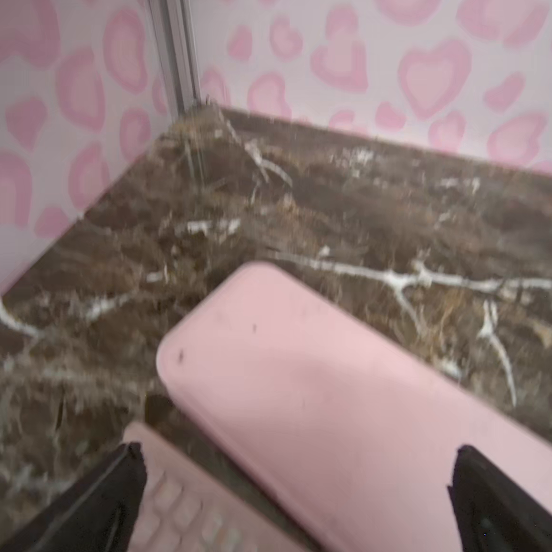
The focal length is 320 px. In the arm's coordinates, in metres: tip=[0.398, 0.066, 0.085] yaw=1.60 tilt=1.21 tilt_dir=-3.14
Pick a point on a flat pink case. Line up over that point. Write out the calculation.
Flat pink case: at (342, 415)
Where the gripper would land: (287, 496)
Error right in the image ≈ 0.025 m
Error up in the image ≈ 0.029 m
Image right, in the arm's axes = (cos(yaw), sin(yaw)) = (cos(1.60), sin(1.60)) = (-0.029, 1.000)
Image up, in the arm's axes = (-sin(yaw), cos(yaw)) = (-1.000, -0.029)
Move = error right · image right + error up · image up = 0.025 · (-0.029, 1.000) + 0.029 · (-1.000, -0.029) = (-0.030, 0.024) m
New position = tip + move = (0.398, 0.066) + (-0.030, 0.024) = (0.368, 0.090) m
Distance to move = √((-0.030)² + 0.024²) = 0.038 m
Lined up before moving (within 0.02 m)? 0.038 ≥ 0.02, so no
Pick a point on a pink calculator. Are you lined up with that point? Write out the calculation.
Pink calculator: at (183, 515)
Where the gripper would land: (287, 496)
Error right in the image ≈ -0.042 m
Error up in the image ≈ -0.005 m
Image right, in the arm's axes = (cos(yaw), sin(yaw)) = (cos(1.60), sin(1.60)) = (-0.029, 1.000)
Image up, in the arm's axes = (-sin(yaw), cos(yaw)) = (-1.000, -0.029)
Move = error right · image right + error up · image up = -0.042 · (-0.029, 1.000) + (-0.005) · (-1.000, -0.029) = (0.006, -0.042) m
New position = tip + move = (0.398, 0.066) + (0.006, -0.042) = (0.404, 0.024) m
Distance to move = √(0.006² + (-0.042)²) = 0.042 m
Lined up (within 0.02 m)? 0.042 ≥ 0.02, so no
